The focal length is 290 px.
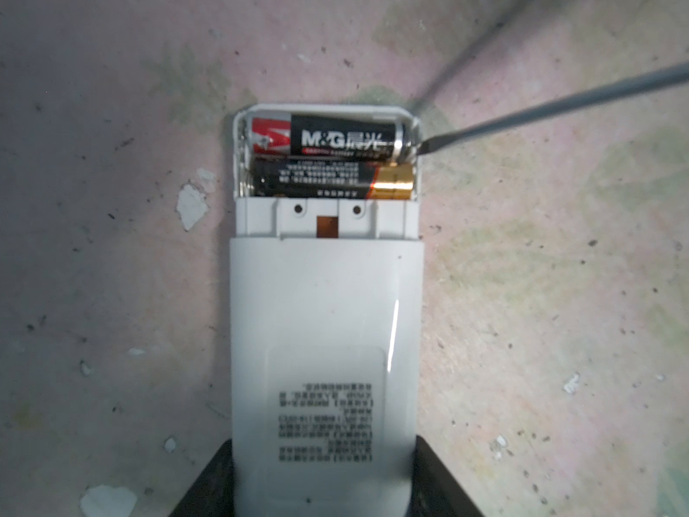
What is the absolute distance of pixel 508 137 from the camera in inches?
3.91

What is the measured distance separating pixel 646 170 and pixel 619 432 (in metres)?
0.083

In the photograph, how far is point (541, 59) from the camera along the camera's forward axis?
3.94 inches

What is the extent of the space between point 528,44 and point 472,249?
60 mm

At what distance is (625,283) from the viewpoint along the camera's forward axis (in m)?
0.105

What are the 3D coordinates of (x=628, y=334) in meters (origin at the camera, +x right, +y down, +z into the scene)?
(0.096, 0.024, 0.105)

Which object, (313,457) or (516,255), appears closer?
(313,457)

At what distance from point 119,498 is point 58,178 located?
10.0 cm

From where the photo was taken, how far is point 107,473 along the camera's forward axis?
0.086 meters

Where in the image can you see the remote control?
[325,322]

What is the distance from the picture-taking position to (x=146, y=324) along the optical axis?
0.087 meters

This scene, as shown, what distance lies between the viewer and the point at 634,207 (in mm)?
105

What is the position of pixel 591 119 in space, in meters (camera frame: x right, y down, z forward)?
(0.077, -0.040, 0.102)

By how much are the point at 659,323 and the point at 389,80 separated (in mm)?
118

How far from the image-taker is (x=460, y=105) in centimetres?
9.7

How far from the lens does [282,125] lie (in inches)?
3.06
